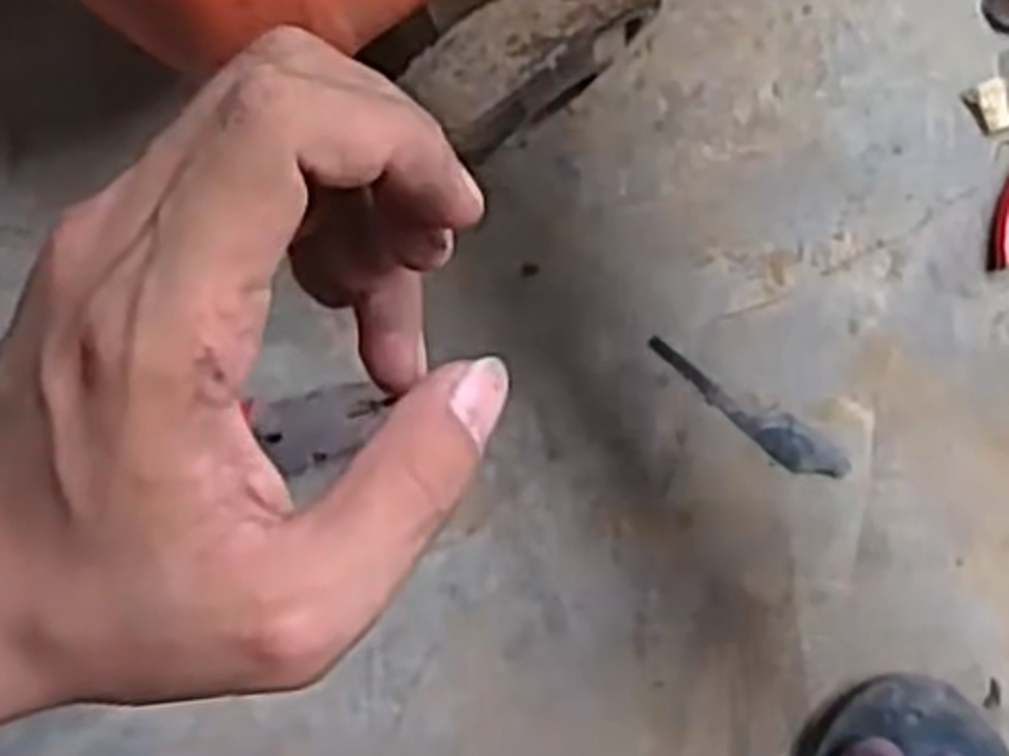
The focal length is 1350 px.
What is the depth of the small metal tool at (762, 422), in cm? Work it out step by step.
Edge pixels: (648, 344), (848, 475)
Real span across the view ≈ 10.1 cm
Span in pixels = √((848 - 648)² + (475 - 344)²) = 239 px
Distance from the camera = focal length · real span / span in pixels = 1350 · 10.1 / 239 = 57.1 cm
